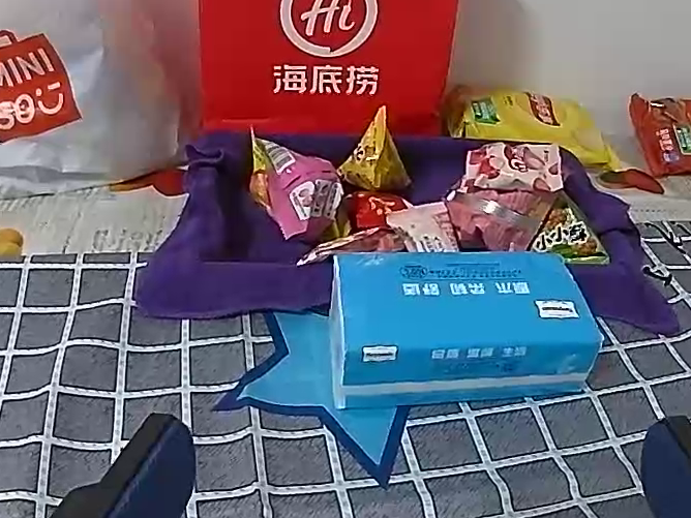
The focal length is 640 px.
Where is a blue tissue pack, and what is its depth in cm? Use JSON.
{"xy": [420, 324], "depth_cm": 35.9}
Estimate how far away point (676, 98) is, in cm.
77.1
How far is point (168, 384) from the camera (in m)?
0.369
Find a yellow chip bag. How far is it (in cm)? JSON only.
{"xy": [478, 113], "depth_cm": 64.1}
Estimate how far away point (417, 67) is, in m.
0.568
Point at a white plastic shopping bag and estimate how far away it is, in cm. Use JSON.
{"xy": [18, 34], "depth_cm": 41.9}
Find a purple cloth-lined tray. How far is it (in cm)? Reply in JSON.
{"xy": [224, 263], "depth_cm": 43.7}
